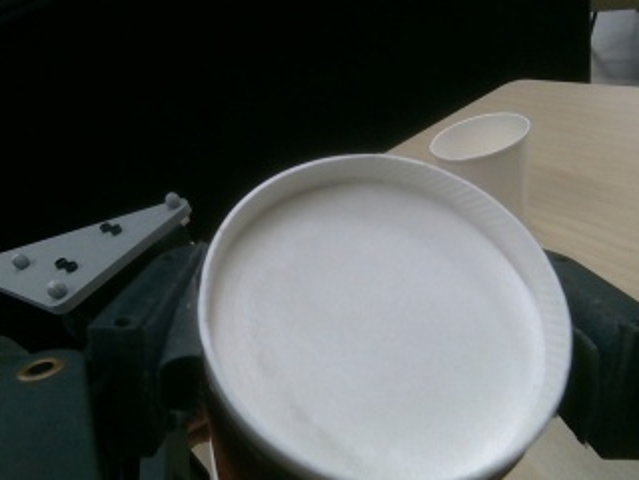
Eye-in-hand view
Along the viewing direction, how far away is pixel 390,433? Around 70 mm.
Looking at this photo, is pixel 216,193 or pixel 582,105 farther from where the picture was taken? Looks like pixel 216,193.
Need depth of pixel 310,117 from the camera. Depth: 881 mm.
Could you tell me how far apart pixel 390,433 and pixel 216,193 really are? I'd say 795 mm.
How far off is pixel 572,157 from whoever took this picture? That's 431 mm.
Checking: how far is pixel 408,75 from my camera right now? 972 mm, roughly.
